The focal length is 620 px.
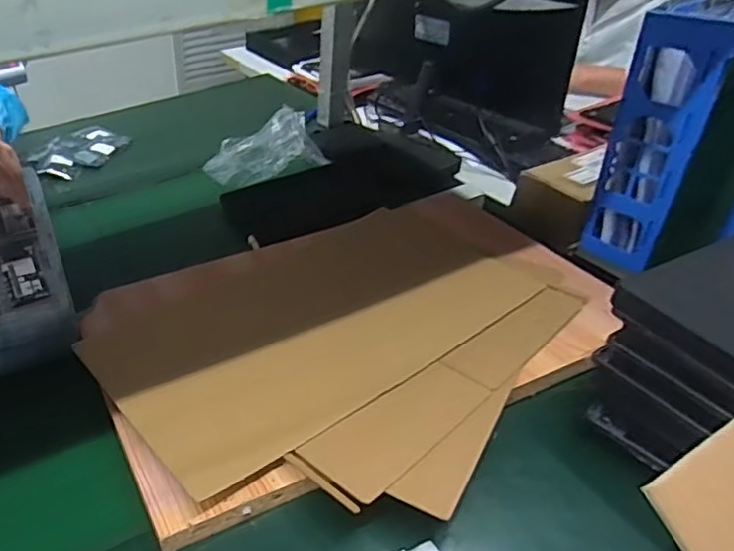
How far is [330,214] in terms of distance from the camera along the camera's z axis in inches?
47.60

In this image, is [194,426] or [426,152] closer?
[194,426]

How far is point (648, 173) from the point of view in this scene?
0.857 m

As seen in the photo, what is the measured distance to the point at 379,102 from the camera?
1318mm

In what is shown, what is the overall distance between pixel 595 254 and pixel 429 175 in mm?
312

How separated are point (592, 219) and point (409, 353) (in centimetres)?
40.7

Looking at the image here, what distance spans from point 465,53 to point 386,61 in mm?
173

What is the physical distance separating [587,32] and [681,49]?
2.984 ft

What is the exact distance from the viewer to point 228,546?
1.649 feet

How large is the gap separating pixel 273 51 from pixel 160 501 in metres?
1.395

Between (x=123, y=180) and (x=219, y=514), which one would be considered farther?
(x=123, y=180)

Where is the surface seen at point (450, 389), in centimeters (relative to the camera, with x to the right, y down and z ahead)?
(7.7, 11.4, 63.9)

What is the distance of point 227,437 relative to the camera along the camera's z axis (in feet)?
1.794

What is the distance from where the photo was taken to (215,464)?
520mm

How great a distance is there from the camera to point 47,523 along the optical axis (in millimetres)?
494

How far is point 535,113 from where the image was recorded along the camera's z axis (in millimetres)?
1112

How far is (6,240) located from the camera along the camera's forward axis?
0.748 m

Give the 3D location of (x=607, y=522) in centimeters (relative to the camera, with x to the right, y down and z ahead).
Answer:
(19.8, 21.2, 57.5)

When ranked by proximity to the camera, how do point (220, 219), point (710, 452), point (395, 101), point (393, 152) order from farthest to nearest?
point (395, 101)
point (393, 152)
point (220, 219)
point (710, 452)

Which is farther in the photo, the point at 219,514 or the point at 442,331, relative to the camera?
the point at 442,331

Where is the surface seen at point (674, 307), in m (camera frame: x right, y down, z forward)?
(0.239, 0.026, 0.558)

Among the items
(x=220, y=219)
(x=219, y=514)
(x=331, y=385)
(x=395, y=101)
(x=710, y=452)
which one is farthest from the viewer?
(x=395, y=101)

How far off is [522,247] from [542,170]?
184mm
